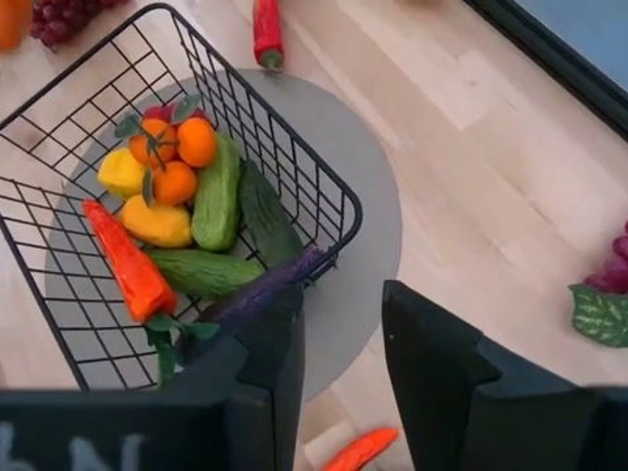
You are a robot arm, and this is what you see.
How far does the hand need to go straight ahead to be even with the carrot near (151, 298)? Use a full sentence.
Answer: Along where the gripper points, the separation between its tips and the carrot near (151, 298) is 207 mm.
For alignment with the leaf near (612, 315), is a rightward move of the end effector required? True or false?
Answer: True.
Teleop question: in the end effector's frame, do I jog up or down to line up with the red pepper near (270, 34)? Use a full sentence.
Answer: For pointing at the red pepper near (270, 34), the required vertical shift in the gripper's own frame is up.
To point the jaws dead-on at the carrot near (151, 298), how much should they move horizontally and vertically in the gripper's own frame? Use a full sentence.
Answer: The sideways and vertical offset from the gripper's axis to the carrot near (151, 298) is 127 mm left and 114 mm down.
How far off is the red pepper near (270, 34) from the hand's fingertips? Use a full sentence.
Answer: The distance from the fingertips to the red pepper near (270, 34) is 414 mm.
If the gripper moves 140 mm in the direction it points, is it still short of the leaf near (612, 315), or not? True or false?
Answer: True.
